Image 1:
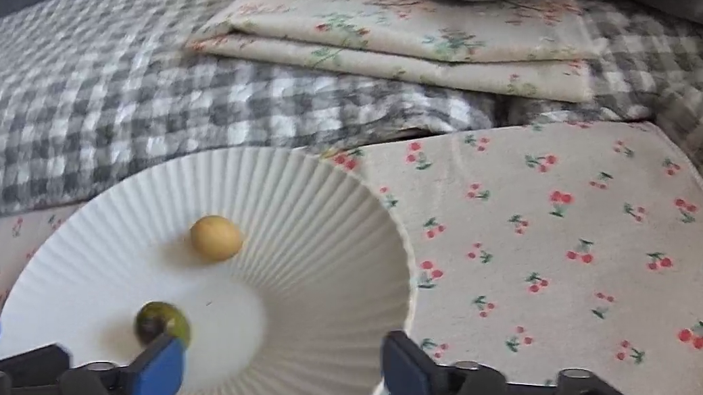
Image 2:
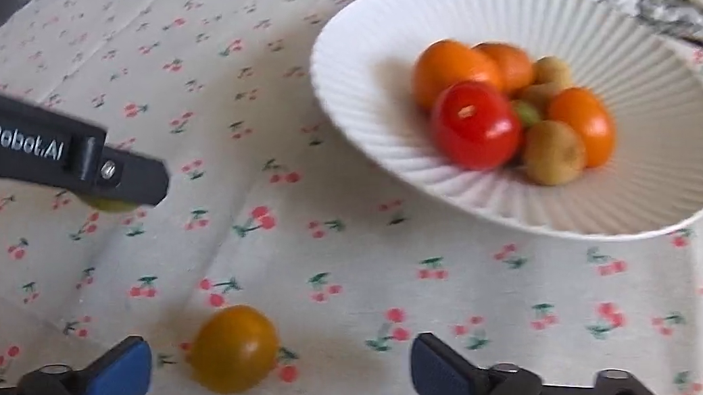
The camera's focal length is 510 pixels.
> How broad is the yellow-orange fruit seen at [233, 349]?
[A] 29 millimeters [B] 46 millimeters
A
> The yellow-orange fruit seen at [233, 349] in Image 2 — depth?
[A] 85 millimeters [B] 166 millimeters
B
